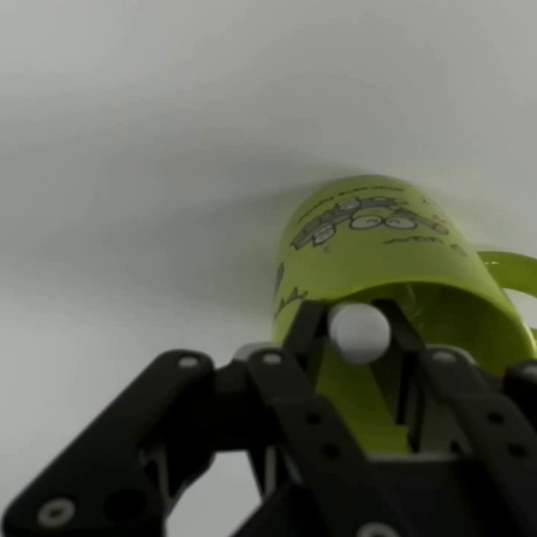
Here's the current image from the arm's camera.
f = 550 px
How wide is the marker from the gripper's point of view? Answer: 1.6 cm.
Report the depth value at the marker. Answer: 14.5 cm.
